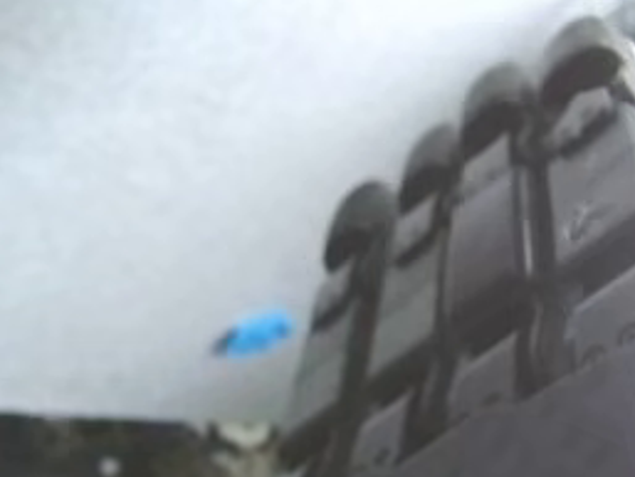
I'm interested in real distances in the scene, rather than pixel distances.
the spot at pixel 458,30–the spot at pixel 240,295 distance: 8.3 in
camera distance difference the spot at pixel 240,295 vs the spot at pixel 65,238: 5.1 in
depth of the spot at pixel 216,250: 16.3 in
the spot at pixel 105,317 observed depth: 16.9 in
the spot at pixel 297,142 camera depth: 13.8 in
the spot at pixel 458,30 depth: 12.9 in
